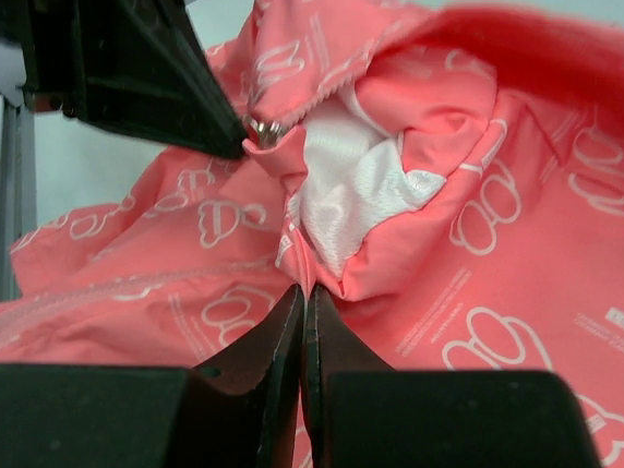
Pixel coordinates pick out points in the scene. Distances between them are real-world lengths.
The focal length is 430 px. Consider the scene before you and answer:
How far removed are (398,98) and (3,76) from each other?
0.72 metres

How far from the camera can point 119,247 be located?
0.905 ft

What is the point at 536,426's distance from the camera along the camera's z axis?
0.03 m

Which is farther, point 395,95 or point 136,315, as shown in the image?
point 136,315

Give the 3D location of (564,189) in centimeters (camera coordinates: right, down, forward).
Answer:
(14.4, -2.6, 23.9)

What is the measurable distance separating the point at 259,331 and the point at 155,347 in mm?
135

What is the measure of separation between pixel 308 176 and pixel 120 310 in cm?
12.0

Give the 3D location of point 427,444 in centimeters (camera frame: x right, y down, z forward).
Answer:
(0.8, 1.5, 2.9)

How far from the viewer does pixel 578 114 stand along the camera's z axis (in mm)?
232

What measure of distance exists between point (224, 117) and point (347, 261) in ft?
0.32

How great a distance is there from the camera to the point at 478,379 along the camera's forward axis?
1.28 inches

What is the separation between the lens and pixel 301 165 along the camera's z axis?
16.7 centimetres

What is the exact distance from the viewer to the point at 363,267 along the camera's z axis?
155mm

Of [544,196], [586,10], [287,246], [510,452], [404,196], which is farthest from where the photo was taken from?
[586,10]

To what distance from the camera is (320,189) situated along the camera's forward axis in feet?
0.55

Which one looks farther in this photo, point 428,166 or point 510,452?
point 428,166

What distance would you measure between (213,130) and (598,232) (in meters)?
0.21

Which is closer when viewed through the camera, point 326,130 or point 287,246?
point 287,246

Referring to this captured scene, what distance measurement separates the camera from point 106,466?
0.093 ft

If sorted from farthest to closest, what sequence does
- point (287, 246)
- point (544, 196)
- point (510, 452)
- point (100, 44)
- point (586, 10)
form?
1. point (586, 10)
2. point (544, 196)
3. point (100, 44)
4. point (287, 246)
5. point (510, 452)

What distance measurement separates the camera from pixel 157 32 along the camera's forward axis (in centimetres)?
19.7

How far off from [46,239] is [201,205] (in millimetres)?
158

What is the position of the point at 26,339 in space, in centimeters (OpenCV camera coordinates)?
(-13.8, 5.1, 20.7)
